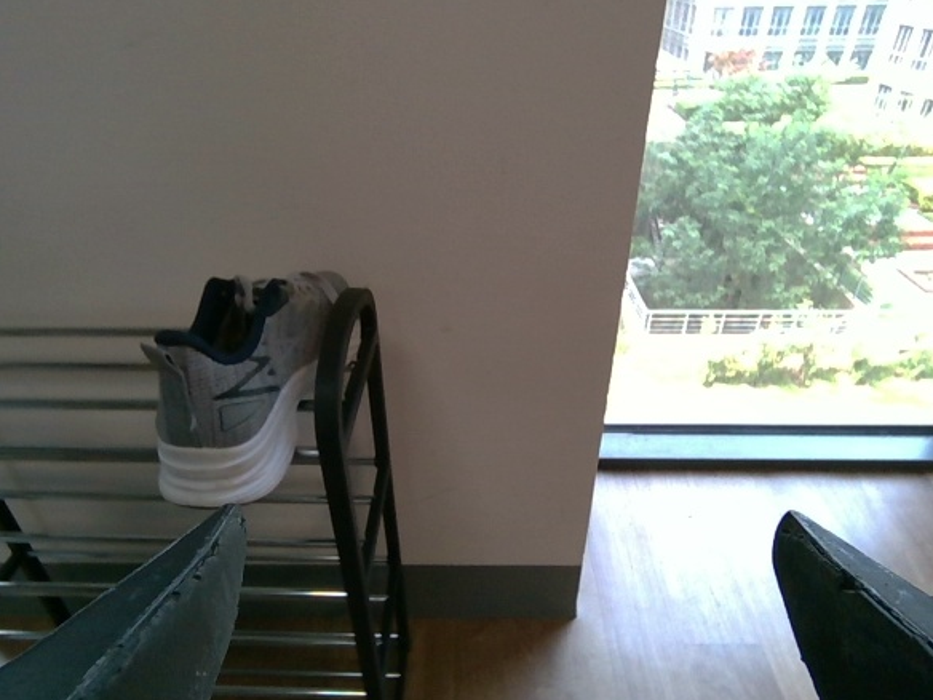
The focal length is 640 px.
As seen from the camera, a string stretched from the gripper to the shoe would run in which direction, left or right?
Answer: left
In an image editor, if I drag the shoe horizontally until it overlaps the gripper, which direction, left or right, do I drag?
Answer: right
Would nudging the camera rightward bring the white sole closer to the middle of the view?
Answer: no
